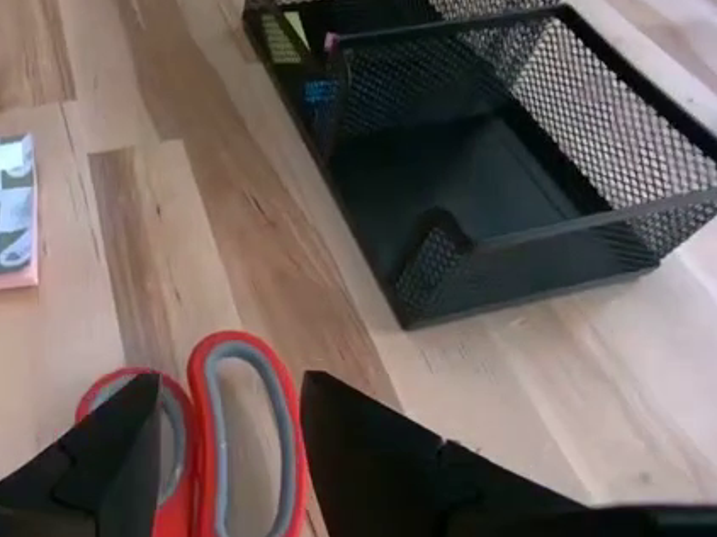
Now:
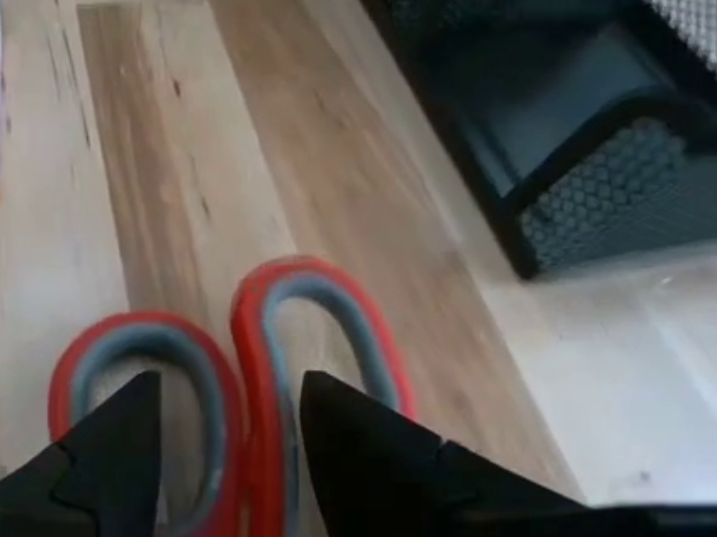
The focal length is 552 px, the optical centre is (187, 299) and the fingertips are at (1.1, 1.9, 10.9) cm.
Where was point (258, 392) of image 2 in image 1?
[205, 418]
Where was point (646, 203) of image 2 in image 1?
[452, 279]
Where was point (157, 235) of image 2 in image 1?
[144, 315]
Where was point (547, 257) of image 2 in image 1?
[412, 313]
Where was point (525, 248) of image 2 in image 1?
[400, 307]
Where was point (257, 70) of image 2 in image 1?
[215, 189]
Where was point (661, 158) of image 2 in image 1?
[448, 253]
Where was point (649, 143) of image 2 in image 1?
[442, 243]
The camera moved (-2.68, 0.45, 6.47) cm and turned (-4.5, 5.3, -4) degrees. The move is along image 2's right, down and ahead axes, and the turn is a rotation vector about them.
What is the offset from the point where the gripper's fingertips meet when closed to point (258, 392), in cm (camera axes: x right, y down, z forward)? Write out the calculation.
In image 1: (205, 418)
Lens distortion: small
Without the rotation = (205, 418) rotated by (4.5, -5.3, 4) degrees = (147, 373)
Disparity in x = 147 - 258 = -111 px
Pixels from centre = 147 - 187 = -40 px
Depth = (focal length * move right - pixels from centre * move ahead) / disparity = (552 * (-2.68) - (-40) * 6.47) / (-111) = (-1479.36 - (-258.8)) / (-111) = -1220.56 / (-111) = 11.0 cm
Right of the camera = (x - centre x) * depth / focal length = (258 - 187) * 11.0 / 552 = 1.4 cm
Down from the camera = (y - centre y) * depth / focal length = (392 - 299) * 11.0 / 552 = 1.9 cm
From the fingertips = (right, down, depth) - fingertips = (1.4, 1.9, 11.0) - (1.1, 1.9, 10.9) = (0.3, 0.0, 0.1) cm
Is that point where the fingertips would close? yes
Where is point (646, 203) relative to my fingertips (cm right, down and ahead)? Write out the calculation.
In image 1: (452, 279)
Lens distortion: small
Without the rotation = (452, 279) rotated by (4.5, -5.3, 4) degrees = (395, 253)
Disparity in x = 395 - 646 = -251 px
Pixels from centre = 395 - 187 = 208 px
Depth = (focal length * move right - pixels from centre * move ahead) / disparity = (552 * (-2.68) - 208 * 6.47) / (-251) = (-1479.36 - 1345.76) / (-251) = -2825.12 / (-251) = 11.3 cm
Right of the camera = (x - centre x) * depth / focal length = (646 - 187) * 11.3 / 552 = 9.4 cm
Down from the camera = (y - centre y) * depth / focal length = (203 - 299) * 11.3 / 552 = -2.0 cm
From the fingertips = (right, down, depth) - fingertips = (9.4, -2.0, 11.3) - (1.1, 1.9, 10.9) = (8.3, -3.9, 0.4) cm
Is that point where the fingertips would close? no
